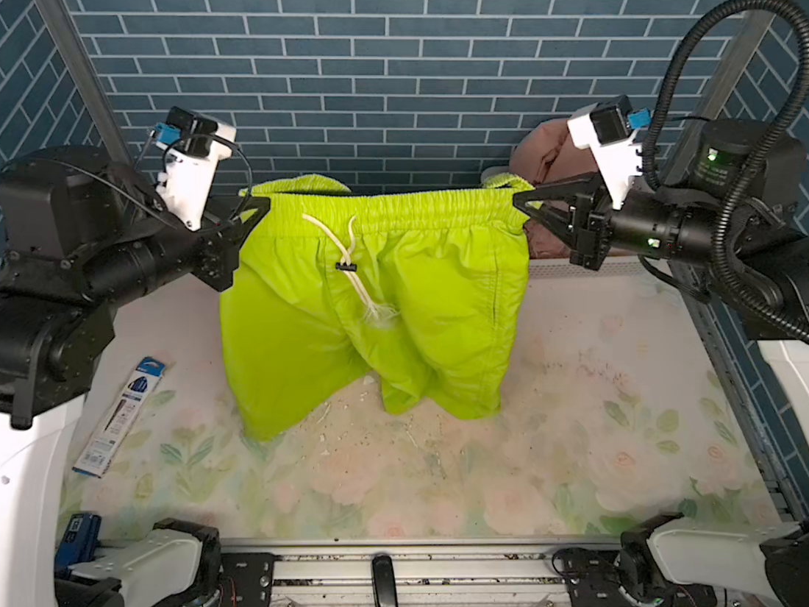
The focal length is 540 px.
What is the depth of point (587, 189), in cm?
50.1
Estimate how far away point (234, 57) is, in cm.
101.4
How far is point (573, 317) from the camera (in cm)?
103.8
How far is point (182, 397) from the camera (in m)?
0.93
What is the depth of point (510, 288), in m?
0.66
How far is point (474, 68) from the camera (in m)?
1.03
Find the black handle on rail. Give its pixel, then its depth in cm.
(385, 584), 71.5 cm
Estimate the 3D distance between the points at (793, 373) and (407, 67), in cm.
80.0
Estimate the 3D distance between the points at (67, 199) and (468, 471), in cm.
71.8
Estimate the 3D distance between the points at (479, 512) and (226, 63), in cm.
88.9
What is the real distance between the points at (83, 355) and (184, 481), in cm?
57.6
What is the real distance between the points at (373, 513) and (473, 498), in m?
0.15
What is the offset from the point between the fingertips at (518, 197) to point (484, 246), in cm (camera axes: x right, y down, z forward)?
-2.9, 5.1, 3.5
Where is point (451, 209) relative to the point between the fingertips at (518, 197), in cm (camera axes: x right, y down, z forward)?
-7.0, 1.2, 0.0
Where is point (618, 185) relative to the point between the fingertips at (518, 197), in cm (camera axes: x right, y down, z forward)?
7.2, -0.4, -7.6
